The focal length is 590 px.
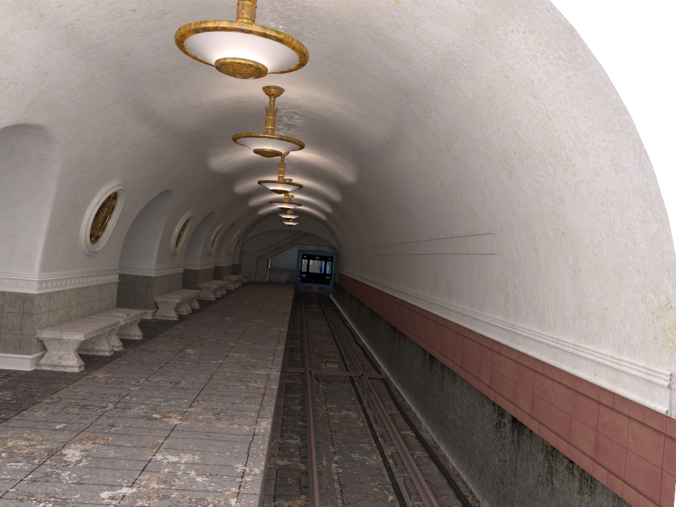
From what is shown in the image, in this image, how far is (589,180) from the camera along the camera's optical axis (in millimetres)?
4171

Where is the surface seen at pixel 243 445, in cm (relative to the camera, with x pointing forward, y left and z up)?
(527, 85, -172)

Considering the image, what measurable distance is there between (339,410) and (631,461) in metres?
7.67

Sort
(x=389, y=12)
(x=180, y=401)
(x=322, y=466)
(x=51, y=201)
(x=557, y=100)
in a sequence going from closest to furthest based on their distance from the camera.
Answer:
(x=557, y=100)
(x=389, y=12)
(x=180, y=401)
(x=51, y=201)
(x=322, y=466)

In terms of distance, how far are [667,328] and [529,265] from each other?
7.02ft

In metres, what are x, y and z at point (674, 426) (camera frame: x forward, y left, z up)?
(3.49, -2.01, -1.03)

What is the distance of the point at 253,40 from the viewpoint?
410 cm

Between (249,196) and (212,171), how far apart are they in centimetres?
687

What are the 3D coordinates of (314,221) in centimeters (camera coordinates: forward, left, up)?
(3221, 129, 176)

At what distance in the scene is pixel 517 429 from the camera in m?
6.10

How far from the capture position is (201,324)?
13.2 m

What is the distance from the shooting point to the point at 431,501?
253 inches

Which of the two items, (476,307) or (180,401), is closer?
(180,401)

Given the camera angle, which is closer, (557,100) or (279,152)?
(557,100)

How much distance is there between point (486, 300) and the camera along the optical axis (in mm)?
7047

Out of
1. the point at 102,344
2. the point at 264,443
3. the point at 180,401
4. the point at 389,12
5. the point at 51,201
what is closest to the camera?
the point at 389,12

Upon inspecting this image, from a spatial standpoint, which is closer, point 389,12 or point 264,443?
point 389,12

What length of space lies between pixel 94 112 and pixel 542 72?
5.01m

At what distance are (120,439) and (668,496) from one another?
4.22 meters

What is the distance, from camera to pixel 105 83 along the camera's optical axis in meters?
6.29

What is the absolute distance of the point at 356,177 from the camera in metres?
12.7

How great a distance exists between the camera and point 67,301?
8453 millimetres

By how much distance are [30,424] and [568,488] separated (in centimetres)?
477
